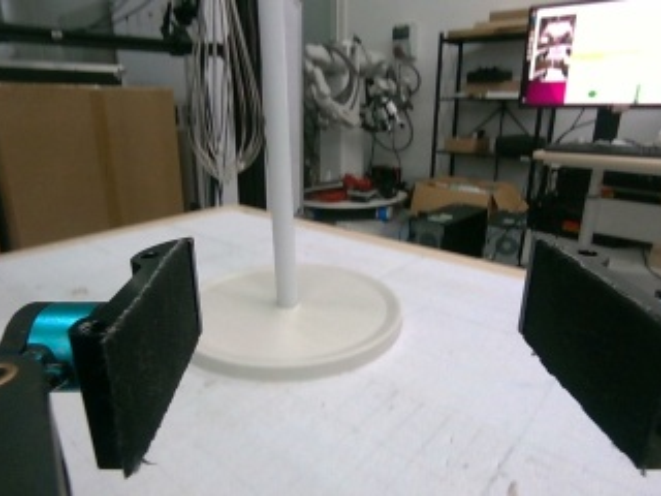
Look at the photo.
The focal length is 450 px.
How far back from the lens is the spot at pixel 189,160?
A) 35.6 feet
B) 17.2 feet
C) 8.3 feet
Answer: C
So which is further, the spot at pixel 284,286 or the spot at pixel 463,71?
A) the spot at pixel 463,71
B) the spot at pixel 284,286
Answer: A
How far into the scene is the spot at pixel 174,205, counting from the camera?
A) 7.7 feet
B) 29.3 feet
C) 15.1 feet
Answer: A
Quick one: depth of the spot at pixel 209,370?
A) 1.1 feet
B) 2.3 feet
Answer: A
